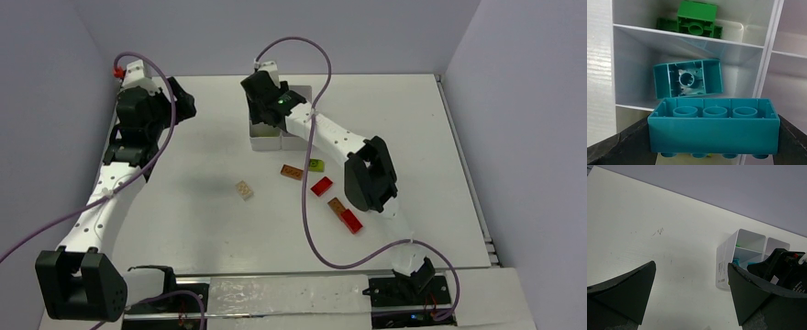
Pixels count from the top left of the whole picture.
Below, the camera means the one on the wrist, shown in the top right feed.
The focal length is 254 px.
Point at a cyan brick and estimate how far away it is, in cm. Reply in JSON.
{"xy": [714, 125], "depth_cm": 12.0}
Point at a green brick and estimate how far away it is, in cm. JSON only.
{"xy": [692, 19], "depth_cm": 21.5}
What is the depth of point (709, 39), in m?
0.154
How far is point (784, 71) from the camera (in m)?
0.257
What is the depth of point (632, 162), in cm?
10.5
